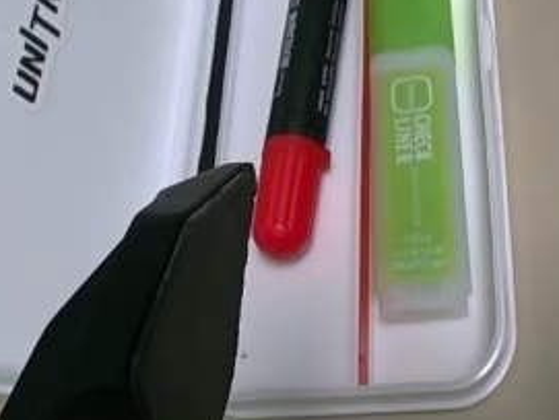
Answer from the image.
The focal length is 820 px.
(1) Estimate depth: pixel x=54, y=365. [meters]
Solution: 0.088 m
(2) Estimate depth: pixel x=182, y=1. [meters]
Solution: 0.265 m
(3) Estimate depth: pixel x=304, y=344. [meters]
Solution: 0.219 m
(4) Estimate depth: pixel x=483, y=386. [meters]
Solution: 0.201 m
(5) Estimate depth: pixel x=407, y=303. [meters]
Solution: 0.209 m
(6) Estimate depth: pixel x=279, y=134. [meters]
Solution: 0.236 m
